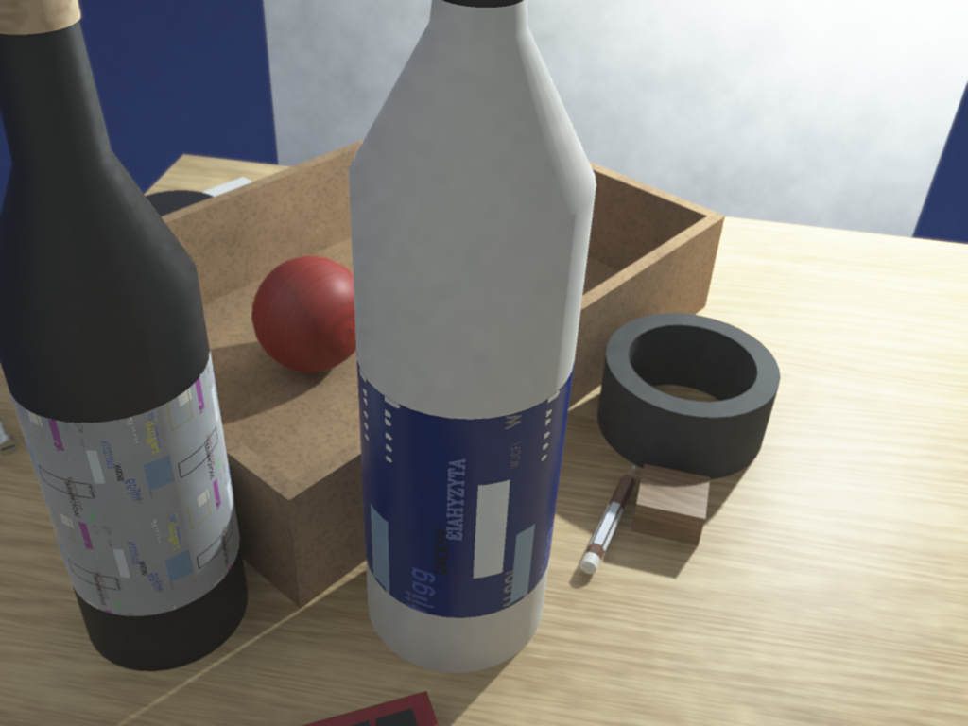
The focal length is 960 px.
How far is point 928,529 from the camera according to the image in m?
0.536

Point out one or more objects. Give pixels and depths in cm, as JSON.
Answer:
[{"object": "pencil", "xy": [608, 523], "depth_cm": 51.8}]

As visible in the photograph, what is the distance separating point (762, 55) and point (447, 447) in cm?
77.5

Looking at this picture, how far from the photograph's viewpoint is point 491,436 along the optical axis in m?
0.362

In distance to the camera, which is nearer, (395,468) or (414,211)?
(414,211)

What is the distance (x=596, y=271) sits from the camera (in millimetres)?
734

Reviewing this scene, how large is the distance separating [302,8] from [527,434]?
81.3cm

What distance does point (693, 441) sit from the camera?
542 millimetres

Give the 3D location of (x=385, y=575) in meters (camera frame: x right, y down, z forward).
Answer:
(-0.044, 0.094, 0.428)

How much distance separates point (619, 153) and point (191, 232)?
1.893 ft

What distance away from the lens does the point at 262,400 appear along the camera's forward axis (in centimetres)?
59.6

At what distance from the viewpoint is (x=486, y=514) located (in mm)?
388

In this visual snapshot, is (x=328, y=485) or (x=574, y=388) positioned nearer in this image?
(x=328, y=485)

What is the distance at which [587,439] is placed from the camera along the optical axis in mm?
585

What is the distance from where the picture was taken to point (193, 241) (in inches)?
25.39

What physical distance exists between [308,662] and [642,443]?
0.733 feet

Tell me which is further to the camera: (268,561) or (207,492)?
(268,561)

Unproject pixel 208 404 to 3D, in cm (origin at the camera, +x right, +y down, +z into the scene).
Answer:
(-11.1, 1.7, 38.9)
